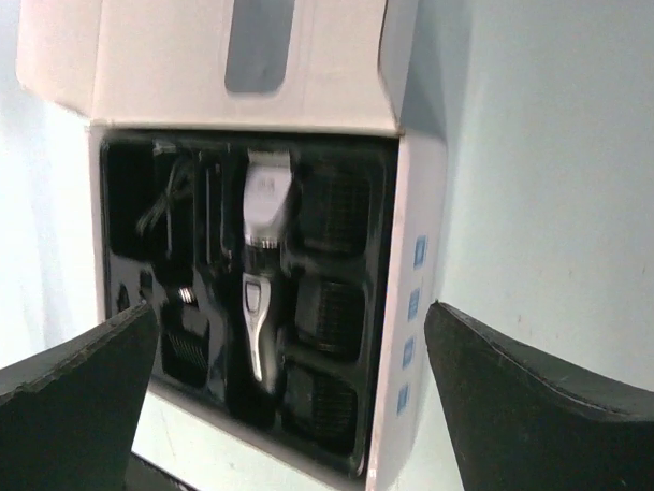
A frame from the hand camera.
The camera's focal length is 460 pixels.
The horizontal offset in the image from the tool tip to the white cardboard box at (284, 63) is 0.2 inches left.
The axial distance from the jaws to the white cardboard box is 6.4 inches.
